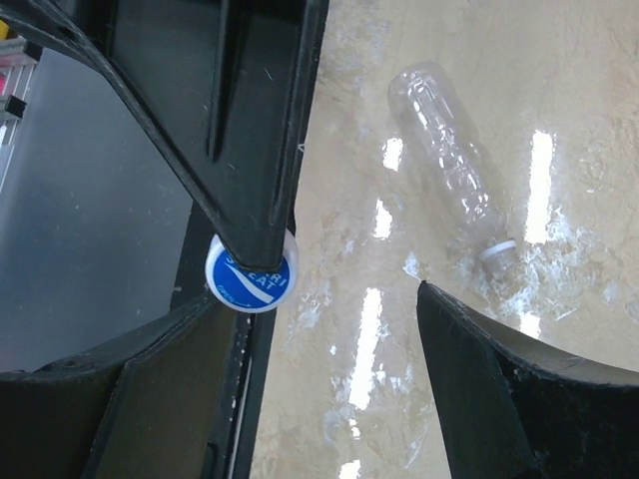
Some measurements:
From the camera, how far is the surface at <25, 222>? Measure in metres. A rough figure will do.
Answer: 0.61 metres
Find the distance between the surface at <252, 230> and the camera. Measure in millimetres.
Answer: 115 millimetres
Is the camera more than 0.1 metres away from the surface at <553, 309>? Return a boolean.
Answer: true
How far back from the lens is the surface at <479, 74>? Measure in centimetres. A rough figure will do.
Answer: 41 centimetres
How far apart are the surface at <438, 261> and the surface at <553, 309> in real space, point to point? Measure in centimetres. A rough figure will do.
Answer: 11 centimetres
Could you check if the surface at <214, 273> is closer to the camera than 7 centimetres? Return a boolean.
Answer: false
